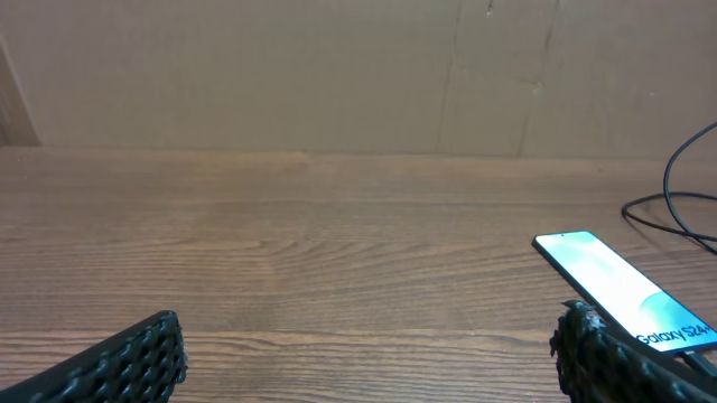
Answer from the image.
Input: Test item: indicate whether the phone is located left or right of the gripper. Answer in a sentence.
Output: With the gripper as reference, the phone sits to the right.
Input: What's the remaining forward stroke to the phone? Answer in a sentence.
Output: The along-axis distance from the fingertips to the phone works out to 181 mm.
